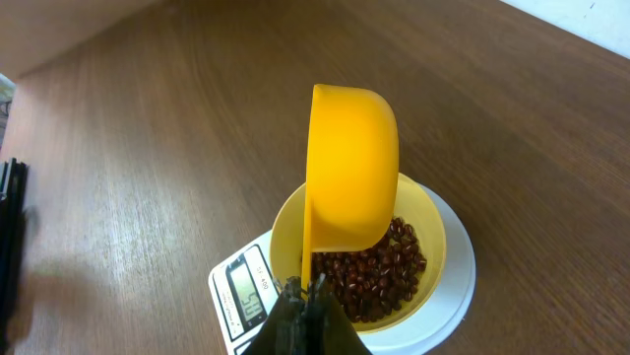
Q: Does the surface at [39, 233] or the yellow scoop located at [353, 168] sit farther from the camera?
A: That would be the surface at [39, 233].
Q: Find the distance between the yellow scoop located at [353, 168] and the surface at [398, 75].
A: It comes to 35.0 centimetres.
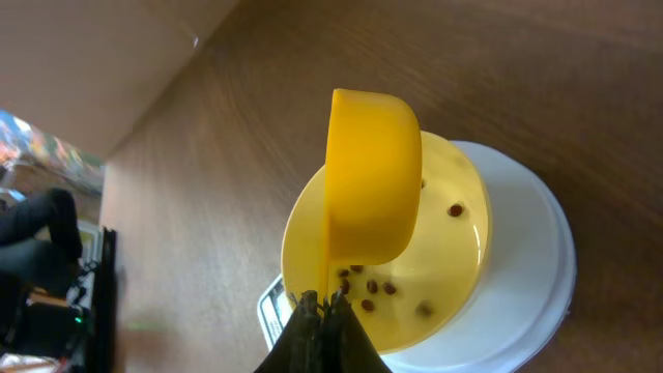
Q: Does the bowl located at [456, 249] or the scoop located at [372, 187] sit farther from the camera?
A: That would be the bowl.
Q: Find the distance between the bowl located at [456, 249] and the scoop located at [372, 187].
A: It comes to 10.6 centimetres.
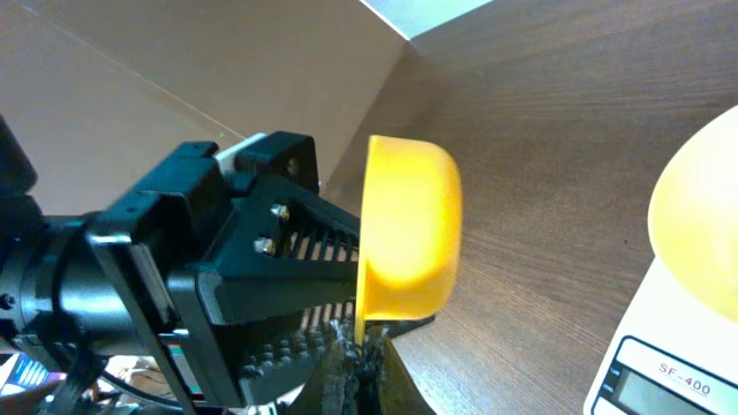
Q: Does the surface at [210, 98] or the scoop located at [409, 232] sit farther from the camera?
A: That would be the surface at [210, 98].
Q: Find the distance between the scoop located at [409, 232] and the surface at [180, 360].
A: It comes to 9.2 centimetres.
